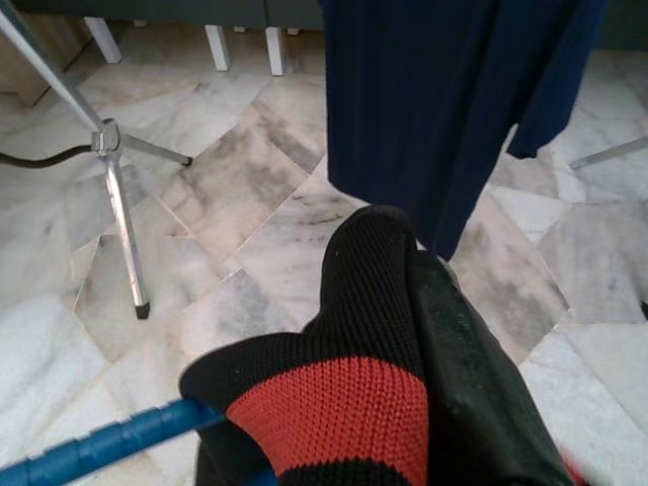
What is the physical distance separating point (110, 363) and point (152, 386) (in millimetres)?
107

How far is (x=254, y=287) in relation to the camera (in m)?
0.919

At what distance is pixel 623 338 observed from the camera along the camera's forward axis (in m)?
0.838

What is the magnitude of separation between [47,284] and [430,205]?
878 mm

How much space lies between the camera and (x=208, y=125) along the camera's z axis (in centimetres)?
121.7

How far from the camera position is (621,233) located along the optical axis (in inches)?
38.43

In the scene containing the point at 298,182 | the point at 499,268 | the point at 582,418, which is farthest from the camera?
the point at 298,182

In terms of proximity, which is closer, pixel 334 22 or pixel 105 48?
pixel 334 22

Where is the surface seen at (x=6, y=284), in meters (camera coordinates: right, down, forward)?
(-0.744, 0.108, 0.946)

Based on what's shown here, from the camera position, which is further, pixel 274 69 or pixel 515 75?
pixel 274 69

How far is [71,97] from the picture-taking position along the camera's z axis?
2.291 feet

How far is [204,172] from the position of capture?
43.79 inches

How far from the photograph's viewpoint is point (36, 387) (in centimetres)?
81.9

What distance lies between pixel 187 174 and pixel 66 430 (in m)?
0.647

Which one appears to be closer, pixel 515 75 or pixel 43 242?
pixel 515 75

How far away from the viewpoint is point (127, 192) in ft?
3.553

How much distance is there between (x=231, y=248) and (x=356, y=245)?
92.8cm

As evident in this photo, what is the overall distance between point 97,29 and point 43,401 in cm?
111.1

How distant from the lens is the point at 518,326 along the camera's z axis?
85.5 cm

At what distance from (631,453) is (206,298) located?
34.17 inches

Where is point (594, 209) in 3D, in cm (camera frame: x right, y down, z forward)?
(67.6, -7.2, 101.8)

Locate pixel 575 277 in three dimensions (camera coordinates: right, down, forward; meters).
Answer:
(0.563, 0.090, 0.913)

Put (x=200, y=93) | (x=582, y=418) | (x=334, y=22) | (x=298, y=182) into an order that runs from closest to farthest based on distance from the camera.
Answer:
(x=334, y=22) → (x=582, y=418) → (x=298, y=182) → (x=200, y=93)
